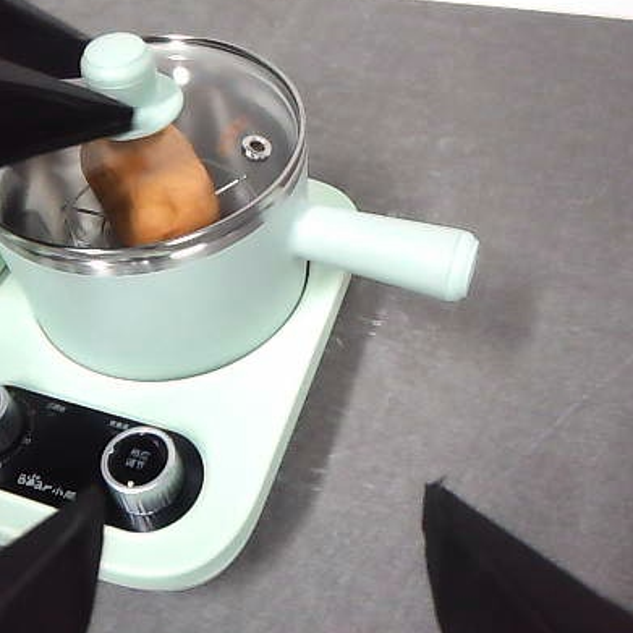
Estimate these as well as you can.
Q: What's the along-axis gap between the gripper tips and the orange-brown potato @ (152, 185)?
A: 23.2 cm
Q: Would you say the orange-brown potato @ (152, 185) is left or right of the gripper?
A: Left
